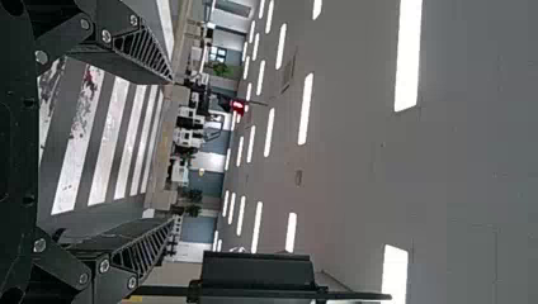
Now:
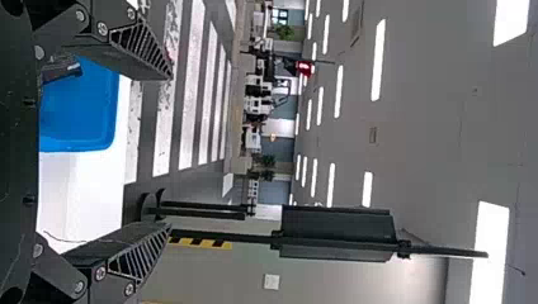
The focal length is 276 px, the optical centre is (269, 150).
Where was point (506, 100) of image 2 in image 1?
[404, 158]
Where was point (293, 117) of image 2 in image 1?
[224, 152]
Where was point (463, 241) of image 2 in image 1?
[372, 283]
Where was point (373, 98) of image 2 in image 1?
[300, 142]
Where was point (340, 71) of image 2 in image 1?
[272, 113]
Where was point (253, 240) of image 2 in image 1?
[167, 292]
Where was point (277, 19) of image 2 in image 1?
[215, 56]
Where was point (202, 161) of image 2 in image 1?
[118, 195]
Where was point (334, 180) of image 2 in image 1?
[260, 219]
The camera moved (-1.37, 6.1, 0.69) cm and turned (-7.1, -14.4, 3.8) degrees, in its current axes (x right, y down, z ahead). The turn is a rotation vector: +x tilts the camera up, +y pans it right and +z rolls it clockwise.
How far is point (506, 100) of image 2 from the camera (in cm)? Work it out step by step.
In image 1: (404, 158)
Lens distortion: small
Without the rotation = (404, 158) rotated by (7.1, 14.4, -3.8) degrees = (505, 109)
Shift in y = 109 - 100 = 9 px, too small to triangulate
Estimated depth ≈ 194.9 cm
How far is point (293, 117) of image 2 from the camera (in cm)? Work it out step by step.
In image 1: (224, 152)
Lens distortion: small
Without the rotation = (224, 152) rotated by (7.1, 14.4, -3.8) degrees = (293, 118)
Shift in y = 118 - 117 = 1 px, too small to triangulate
Estimated depth ≈ 1007.7 cm
